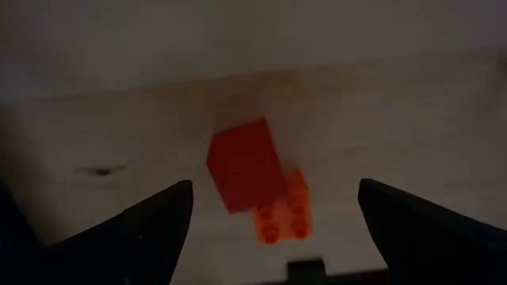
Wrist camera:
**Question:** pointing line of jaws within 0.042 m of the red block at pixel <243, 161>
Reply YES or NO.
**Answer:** YES

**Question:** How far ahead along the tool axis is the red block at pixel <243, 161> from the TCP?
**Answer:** roughly 9 mm

